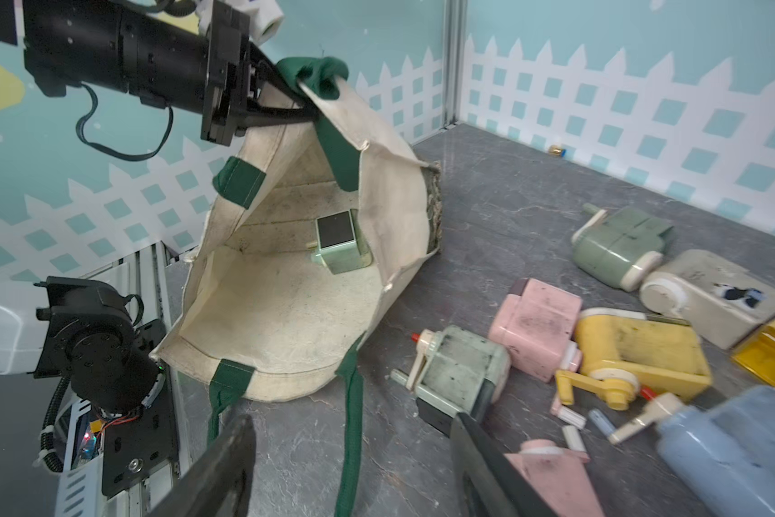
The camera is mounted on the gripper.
Could you work out how far sideways the hand has to go to line up with the green sharpener at (x=620, y=243)? Use cm. Count right as positive.
Answer:
+30.1
Find the depth of the green sharpener at (x=620, y=243). Use cm.
Answer:
35.0
